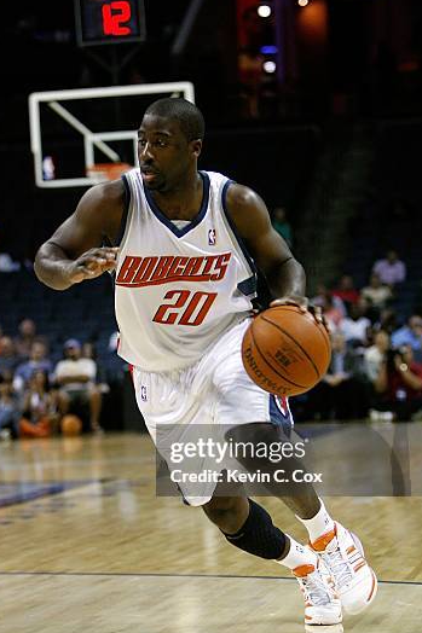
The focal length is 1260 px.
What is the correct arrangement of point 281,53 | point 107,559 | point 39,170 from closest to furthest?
point 107,559, point 39,170, point 281,53

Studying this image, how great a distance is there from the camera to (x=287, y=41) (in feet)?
80.0

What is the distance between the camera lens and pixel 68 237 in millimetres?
4432

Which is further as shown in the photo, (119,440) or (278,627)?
(119,440)

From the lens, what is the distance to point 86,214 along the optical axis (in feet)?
14.7

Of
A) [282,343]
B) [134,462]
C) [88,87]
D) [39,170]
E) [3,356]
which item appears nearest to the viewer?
[282,343]

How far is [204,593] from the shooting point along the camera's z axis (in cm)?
523

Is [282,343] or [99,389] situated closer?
[282,343]

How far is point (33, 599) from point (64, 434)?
10496 mm

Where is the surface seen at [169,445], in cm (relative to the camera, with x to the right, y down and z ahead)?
(-15, 47, 463)

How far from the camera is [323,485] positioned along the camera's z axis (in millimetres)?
8988

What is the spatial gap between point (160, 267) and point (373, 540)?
2.64 metres

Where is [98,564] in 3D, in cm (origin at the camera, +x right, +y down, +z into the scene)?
(-55, 121, 609)

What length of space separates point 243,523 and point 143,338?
780mm

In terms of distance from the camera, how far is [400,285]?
16849mm

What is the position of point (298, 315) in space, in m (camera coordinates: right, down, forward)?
(0.29, 0.00, 4.14)

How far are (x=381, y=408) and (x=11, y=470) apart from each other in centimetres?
464

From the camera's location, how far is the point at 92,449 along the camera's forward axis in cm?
1321

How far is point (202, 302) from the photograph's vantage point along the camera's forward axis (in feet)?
14.9

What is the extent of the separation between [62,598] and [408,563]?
63.5 inches

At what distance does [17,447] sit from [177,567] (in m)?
8.57

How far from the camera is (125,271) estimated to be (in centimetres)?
452

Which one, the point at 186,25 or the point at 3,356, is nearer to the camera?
the point at 3,356
